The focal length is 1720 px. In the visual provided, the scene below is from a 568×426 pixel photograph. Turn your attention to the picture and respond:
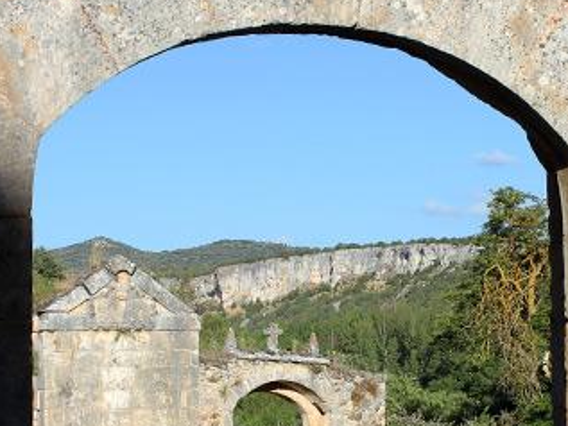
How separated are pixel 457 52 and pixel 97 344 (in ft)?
44.6

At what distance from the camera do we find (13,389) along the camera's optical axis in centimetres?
522

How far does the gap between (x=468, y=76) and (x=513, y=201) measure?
22004 mm

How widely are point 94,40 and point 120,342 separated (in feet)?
45.5

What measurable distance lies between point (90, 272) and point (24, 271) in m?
13.6

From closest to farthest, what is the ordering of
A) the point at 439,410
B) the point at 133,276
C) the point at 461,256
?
the point at 133,276 → the point at 439,410 → the point at 461,256

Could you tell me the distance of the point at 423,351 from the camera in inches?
1785

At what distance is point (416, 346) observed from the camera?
46.6 m

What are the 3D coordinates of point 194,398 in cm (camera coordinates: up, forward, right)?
(-210, 1955, -101)

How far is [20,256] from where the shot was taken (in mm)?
5250

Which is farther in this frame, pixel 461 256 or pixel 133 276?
pixel 461 256

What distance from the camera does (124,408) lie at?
18945 millimetres

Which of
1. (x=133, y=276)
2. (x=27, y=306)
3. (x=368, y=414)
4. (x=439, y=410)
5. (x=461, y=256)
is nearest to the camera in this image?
(x=27, y=306)

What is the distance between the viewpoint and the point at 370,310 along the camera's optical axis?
5950cm

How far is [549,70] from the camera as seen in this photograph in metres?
5.78

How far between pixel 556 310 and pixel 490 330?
71.1ft

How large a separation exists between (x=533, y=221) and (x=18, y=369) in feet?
72.8

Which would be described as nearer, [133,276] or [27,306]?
[27,306]

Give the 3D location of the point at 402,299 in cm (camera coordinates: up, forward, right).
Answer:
(-337, 6671, 458)

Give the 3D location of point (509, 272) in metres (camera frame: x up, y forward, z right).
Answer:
(-0.95, 27.14, 3.56)

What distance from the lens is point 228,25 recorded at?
17.7 feet

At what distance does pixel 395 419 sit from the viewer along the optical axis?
27.0m
